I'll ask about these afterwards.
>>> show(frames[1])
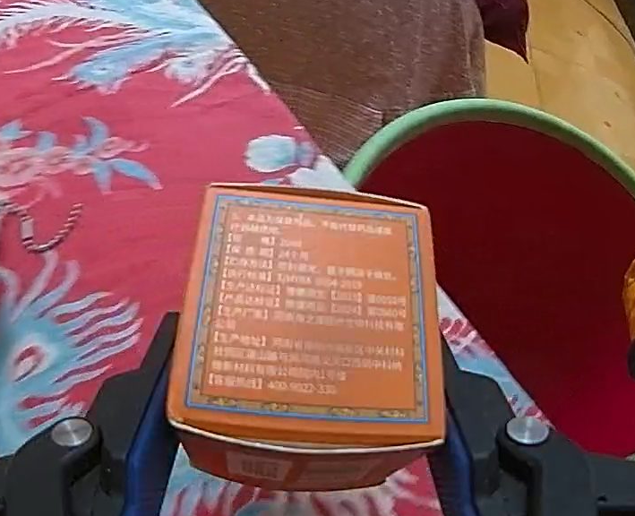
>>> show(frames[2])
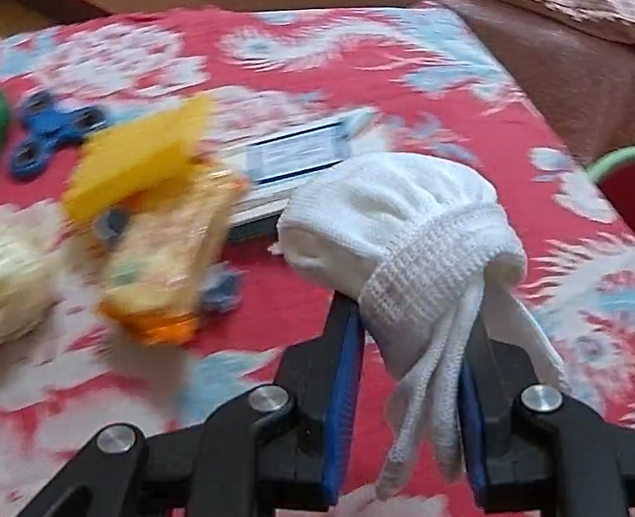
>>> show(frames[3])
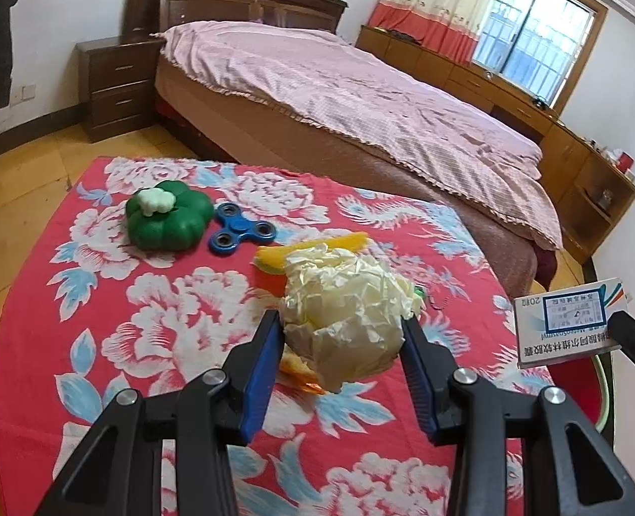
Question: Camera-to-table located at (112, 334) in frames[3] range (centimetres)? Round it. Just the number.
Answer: 20

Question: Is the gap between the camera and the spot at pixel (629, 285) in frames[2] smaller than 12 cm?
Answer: No

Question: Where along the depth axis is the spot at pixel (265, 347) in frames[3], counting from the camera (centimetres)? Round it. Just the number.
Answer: 10

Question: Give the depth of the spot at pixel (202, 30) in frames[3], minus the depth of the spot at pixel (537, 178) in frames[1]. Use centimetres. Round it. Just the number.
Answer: 89

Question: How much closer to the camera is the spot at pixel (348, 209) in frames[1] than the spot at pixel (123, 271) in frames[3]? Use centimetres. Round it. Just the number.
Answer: 14

